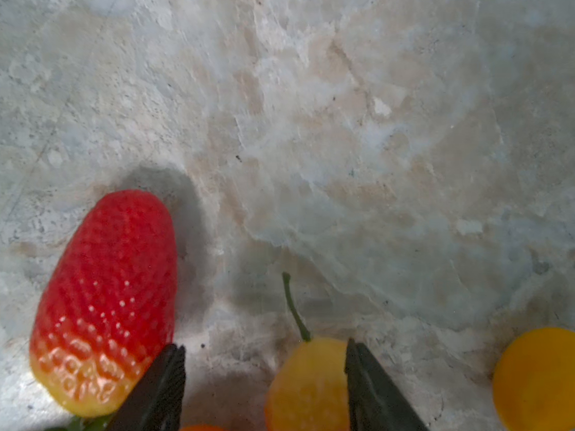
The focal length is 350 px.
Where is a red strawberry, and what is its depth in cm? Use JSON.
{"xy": [105, 318], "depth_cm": 9.5}
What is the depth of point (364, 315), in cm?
12.7
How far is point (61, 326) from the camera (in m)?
0.092
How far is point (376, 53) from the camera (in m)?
0.135
